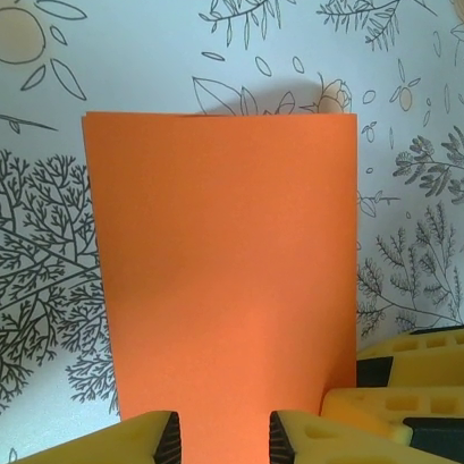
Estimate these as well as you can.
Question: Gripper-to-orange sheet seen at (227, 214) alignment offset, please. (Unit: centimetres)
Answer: Before approaching the orange sheet seen at (227, 214), the arm must first move 0.1 centimetres right and 3.0 centimetres up.

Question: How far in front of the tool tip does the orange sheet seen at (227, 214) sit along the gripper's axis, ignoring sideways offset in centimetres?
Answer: Looking down the gripper's axis, the fingertips are behind the orange sheet seen at (227, 214) by 5.2 centimetres.

